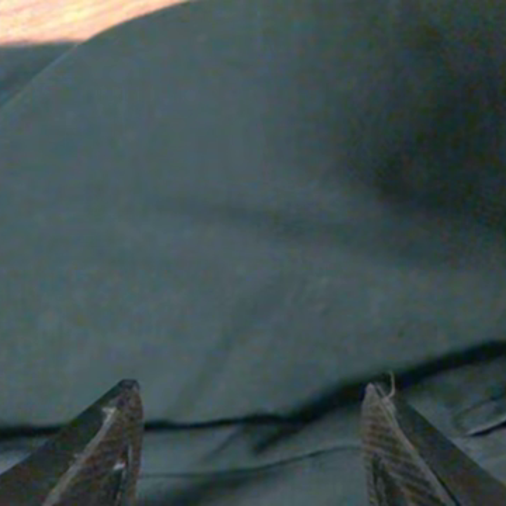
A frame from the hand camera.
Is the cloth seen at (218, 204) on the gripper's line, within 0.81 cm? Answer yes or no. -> no
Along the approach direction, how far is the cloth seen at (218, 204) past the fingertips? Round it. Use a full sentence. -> Measured along the approach axis, the fingertips are short of the cloth seen at (218, 204) by 6 in.
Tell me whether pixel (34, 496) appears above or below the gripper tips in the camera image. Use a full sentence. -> In the camera image, pixel (34, 496) is below the gripper tips.
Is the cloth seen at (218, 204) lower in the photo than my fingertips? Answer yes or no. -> No.
